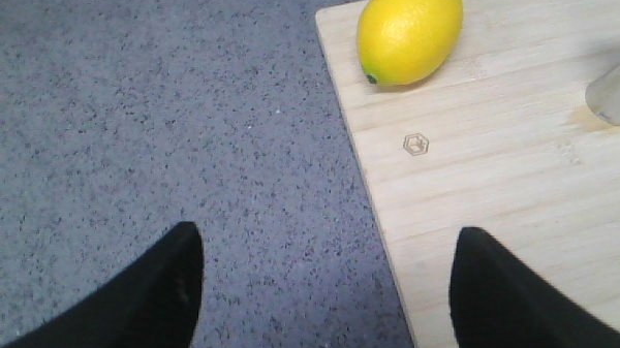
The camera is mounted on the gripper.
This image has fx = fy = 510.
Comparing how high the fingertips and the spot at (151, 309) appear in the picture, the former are higher.
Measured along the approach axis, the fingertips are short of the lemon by 22.6 cm.
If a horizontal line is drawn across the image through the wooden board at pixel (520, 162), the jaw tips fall below it.
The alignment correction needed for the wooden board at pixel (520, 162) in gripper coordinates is 12.8 cm to the right and 7.5 cm down.
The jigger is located 29.7 cm from the end effector's fingertips.
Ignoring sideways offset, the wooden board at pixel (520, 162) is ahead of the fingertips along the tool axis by 20.5 cm.
